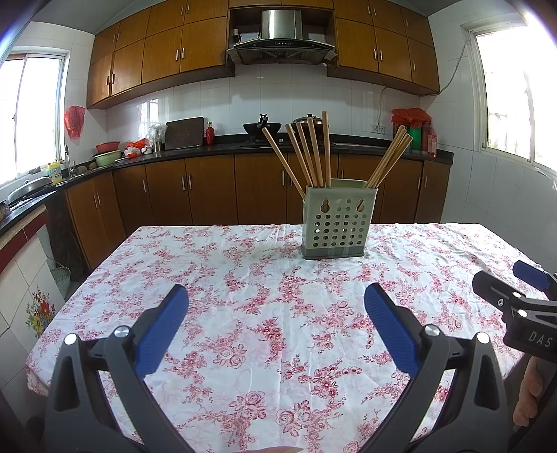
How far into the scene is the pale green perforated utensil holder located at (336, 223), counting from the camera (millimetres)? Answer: 380
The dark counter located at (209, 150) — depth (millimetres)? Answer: 1479
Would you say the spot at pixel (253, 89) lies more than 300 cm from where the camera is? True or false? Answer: False.
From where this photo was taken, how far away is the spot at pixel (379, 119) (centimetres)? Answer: 181.6
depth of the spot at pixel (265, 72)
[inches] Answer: 64.5
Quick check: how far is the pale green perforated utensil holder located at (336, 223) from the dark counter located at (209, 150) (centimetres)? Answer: 138.6
